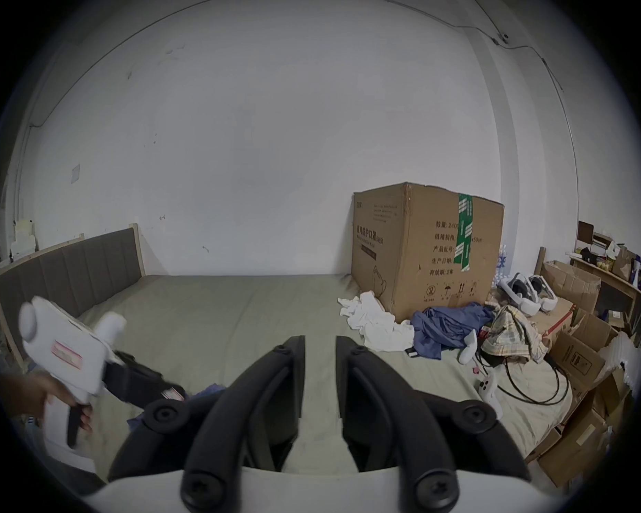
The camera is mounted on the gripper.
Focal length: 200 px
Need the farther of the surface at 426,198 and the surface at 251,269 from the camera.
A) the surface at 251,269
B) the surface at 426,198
A
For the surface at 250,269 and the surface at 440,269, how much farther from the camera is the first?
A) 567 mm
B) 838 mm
A
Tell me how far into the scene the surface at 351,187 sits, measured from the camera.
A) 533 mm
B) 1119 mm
B
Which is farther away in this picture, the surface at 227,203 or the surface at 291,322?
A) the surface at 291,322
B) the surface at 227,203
B
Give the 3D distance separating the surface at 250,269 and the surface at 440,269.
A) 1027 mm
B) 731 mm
A
